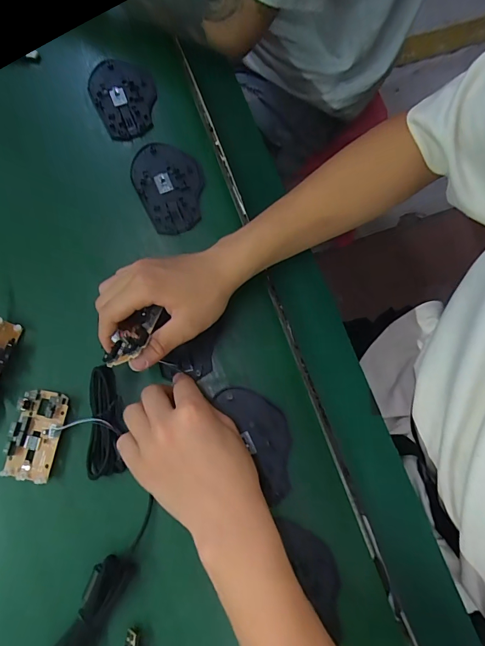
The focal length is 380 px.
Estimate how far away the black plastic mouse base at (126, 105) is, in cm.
45.2
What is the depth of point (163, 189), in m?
0.411
